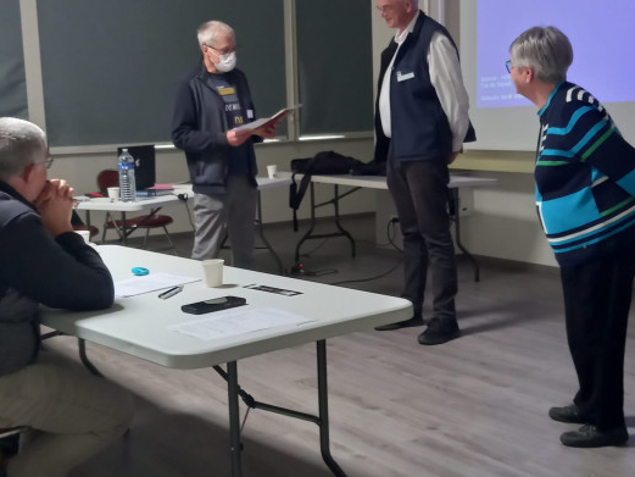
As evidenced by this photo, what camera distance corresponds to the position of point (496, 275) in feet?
18.4

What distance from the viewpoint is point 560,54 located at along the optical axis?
256 centimetres

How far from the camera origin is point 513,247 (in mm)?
5798

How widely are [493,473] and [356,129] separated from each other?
6.51m

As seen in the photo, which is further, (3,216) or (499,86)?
(499,86)

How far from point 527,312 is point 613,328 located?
77.8 inches

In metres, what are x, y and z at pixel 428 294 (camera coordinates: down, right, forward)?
(0.34, 0.68, 5.06)

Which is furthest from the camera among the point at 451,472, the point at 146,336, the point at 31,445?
the point at 451,472

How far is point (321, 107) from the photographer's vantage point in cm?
849

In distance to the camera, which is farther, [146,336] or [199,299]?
[199,299]

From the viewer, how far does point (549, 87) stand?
260 cm

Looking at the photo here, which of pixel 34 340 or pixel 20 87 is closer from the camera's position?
pixel 34 340

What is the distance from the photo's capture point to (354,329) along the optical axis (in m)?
1.86

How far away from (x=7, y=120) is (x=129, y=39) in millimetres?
5421

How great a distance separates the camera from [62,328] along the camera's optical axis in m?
1.92

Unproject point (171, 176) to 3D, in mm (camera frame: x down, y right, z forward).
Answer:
(-568, -1336, 7591)

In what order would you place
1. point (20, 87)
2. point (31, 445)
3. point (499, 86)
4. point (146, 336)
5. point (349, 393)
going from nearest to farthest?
point (146, 336) < point (31, 445) < point (349, 393) < point (499, 86) < point (20, 87)

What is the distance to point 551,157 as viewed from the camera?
252 centimetres

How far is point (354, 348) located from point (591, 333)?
1.50m

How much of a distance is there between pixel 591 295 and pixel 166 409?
163 centimetres

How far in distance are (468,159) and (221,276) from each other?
12.3 feet

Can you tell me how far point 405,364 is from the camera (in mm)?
3638

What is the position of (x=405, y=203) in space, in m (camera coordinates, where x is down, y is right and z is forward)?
(-0.17, 0.43, 4.08)
